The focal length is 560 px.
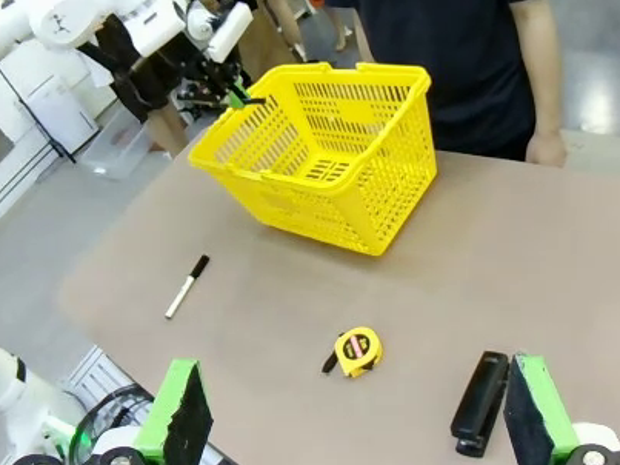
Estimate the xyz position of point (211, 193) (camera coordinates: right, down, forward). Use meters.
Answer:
(-0.208, -0.081, 1.160)

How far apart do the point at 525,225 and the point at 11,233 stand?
390.5 cm

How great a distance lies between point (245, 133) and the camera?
0.96 meters

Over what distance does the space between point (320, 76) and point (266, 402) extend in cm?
53.5

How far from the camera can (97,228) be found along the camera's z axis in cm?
315.9

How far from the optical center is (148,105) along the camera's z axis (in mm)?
2536

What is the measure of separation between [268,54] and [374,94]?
1.65 meters

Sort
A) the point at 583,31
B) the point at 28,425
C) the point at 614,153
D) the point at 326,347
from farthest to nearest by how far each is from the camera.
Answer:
the point at 583,31 → the point at 614,153 → the point at 28,425 → the point at 326,347

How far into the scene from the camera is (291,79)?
973 millimetres

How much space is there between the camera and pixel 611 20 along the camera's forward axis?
247.8 cm

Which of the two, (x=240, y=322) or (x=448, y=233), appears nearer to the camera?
(x=448, y=233)

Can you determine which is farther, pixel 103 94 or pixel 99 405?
pixel 103 94

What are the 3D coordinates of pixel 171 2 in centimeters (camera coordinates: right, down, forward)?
(-17.0, -27.2, 61.5)

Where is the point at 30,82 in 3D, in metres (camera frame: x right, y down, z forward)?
(-2.183, -1.116, 3.828)

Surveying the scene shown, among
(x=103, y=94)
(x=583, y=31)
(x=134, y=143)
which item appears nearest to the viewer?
(x=583, y=31)

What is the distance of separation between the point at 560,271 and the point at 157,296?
696 mm

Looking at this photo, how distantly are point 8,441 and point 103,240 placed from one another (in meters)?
1.73

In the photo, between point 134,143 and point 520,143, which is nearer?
point 520,143

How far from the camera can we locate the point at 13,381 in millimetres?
939

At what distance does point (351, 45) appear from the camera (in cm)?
330.6

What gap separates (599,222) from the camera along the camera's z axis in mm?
687

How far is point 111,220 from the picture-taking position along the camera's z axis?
3.15m

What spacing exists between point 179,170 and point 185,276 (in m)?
0.37
